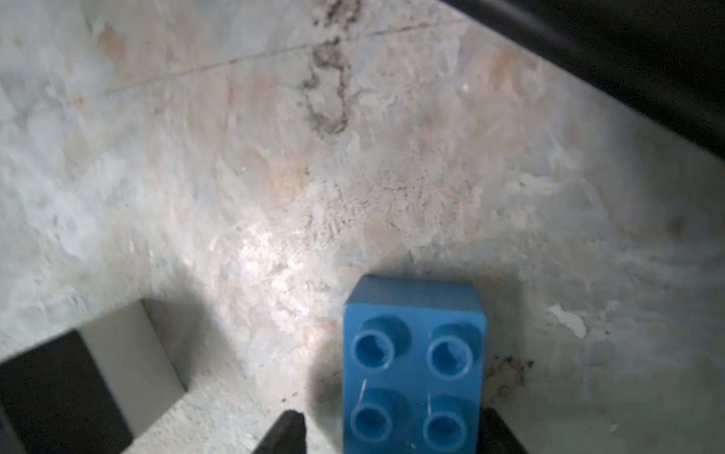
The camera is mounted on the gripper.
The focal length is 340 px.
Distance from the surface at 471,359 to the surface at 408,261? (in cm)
approx. 2.7 cm
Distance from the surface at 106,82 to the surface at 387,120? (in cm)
approx. 7.5 cm
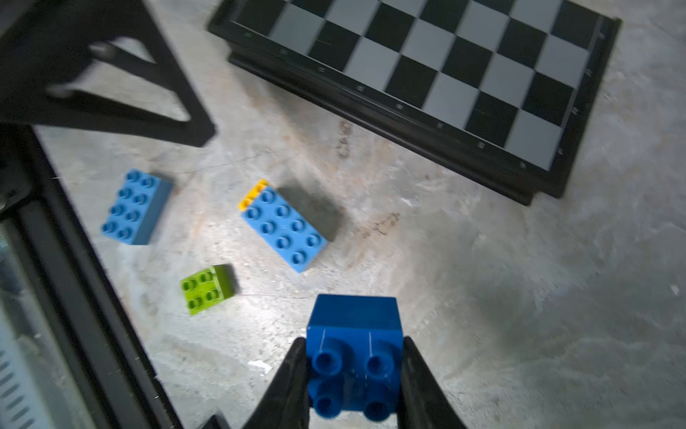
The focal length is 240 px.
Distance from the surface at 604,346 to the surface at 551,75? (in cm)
approx. 24.3 cm
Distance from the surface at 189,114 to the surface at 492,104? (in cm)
approx. 23.5 cm
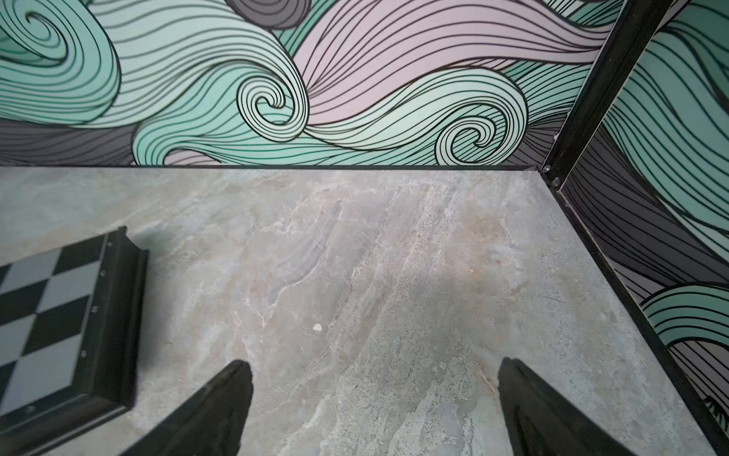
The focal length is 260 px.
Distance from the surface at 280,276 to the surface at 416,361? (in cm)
approx. 16.1 cm
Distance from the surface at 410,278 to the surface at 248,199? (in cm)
approx. 25.7 cm
